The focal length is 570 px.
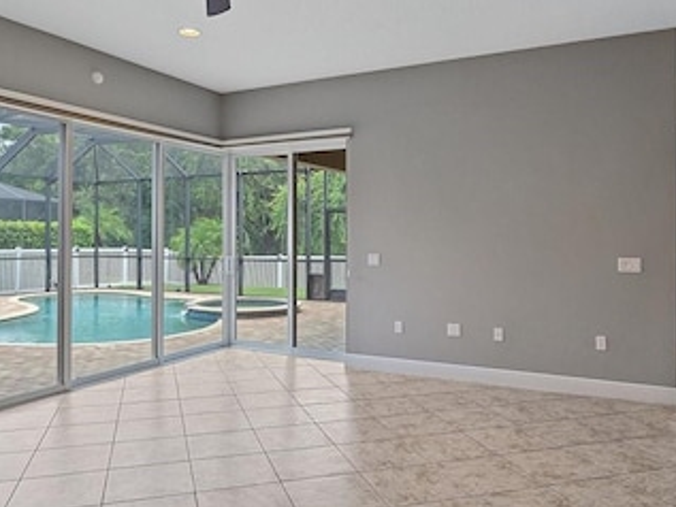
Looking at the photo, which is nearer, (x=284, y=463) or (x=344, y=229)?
(x=284, y=463)

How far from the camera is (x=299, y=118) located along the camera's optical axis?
6023 mm

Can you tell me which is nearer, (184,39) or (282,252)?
(184,39)

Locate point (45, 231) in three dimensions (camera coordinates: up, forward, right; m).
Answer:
(0.20, 4.71, -2.42)

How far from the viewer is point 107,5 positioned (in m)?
3.92

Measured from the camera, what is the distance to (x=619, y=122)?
451 cm

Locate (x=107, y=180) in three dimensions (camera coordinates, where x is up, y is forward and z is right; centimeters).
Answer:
(71, 533, -217)

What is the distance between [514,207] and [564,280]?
29.0 inches

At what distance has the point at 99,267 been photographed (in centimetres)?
530

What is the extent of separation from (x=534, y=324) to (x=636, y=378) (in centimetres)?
85

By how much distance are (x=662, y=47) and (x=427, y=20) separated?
1.86 meters

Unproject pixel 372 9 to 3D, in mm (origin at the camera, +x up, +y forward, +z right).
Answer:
(1756, 3992, 245)

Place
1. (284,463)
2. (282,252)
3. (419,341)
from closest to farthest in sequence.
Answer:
(284,463)
(419,341)
(282,252)

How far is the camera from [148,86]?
18.1 ft

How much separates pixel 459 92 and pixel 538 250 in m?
1.60

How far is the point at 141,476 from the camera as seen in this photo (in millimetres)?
3157

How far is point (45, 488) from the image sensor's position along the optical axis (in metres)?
3.00

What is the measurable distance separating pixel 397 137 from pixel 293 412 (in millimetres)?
2760

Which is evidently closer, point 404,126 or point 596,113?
point 596,113

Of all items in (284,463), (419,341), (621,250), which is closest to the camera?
(284,463)

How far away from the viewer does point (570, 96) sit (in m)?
4.68

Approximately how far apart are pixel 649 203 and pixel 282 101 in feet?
12.2

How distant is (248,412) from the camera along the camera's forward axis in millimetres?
4281
